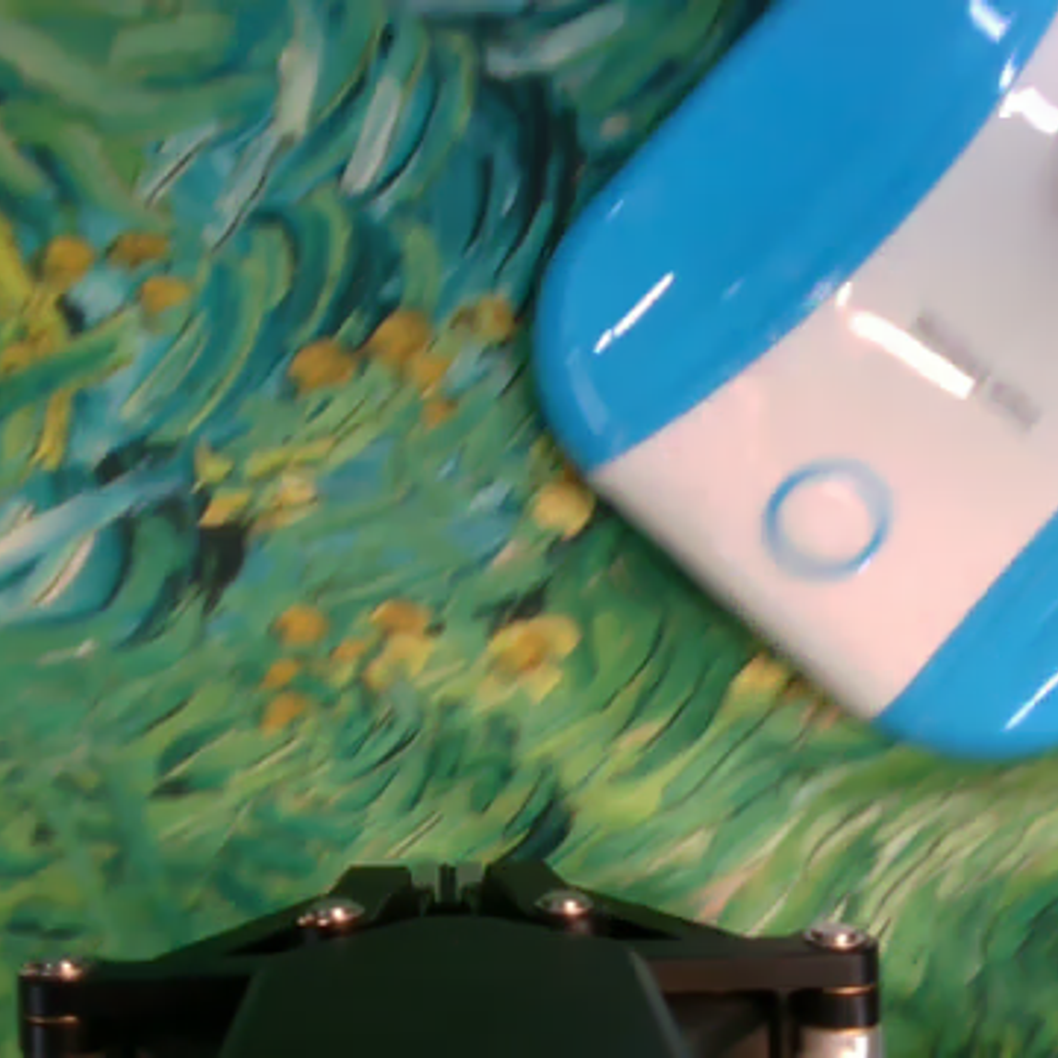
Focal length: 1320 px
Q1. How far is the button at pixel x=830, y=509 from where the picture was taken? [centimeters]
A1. 30.3 centimeters

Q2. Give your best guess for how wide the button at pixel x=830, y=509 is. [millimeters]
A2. 28 millimeters

